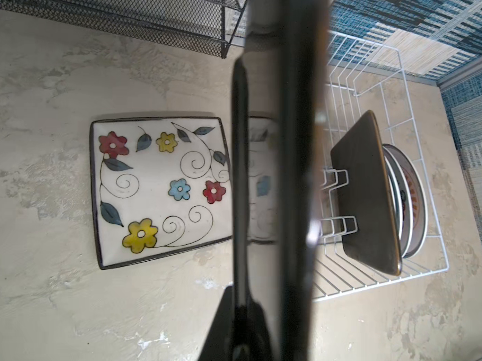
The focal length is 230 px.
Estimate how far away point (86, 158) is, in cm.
36.6
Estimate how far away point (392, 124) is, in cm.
64.6
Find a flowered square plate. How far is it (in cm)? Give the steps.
Position in the image: (158, 160)
Edges: (156, 117), (165, 255)
Size in pixels = √((165 - 156)² + (255 - 117)²) = 138 px
Real size ≈ 21.3 cm
Depth = focal length · real size / size in pixels = 230 · 21.3 / 138 = 35.5 cm
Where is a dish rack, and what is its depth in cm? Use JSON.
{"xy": [361, 57], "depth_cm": 66.2}
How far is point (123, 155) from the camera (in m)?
0.376
